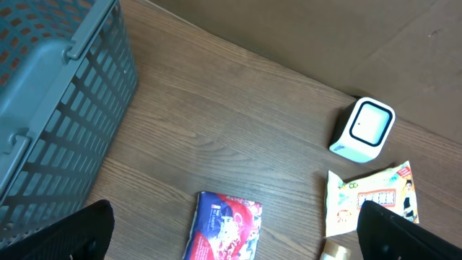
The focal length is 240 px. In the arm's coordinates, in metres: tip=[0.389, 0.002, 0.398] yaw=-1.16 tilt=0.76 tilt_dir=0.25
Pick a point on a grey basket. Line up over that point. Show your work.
Grey basket: pixel (69, 76)
Spot straight below the gripper: (200, 204)
Gap right in the picture ≈ -0.153 m
Gap up in the picture ≈ 0.131 m
Picture right, in the arm's axes = (cos(yaw), sin(yaw)) = (cos(-1.16), sin(-1.16)) = (0.399, -0.917)
Picture up, in the arm's axes = (-sin(yaw), cos(yaw)) = (0.917, 0.399)
Move = gap right × picture right + gap up × picture up = -0.153 × (0.399, -0.917) + 0.131 × (0.917, 0.399) = (0.059, 0.193) m
Target = tip + move = (0.389, 0.002) + (0.059, 0.193) = (0.448, 0.195) m
Length of the move = √(0.059² + 0.193²) = 0.202 m
Lined up already (within 0.02 m)? 0.202 ≥ 0.02, so no
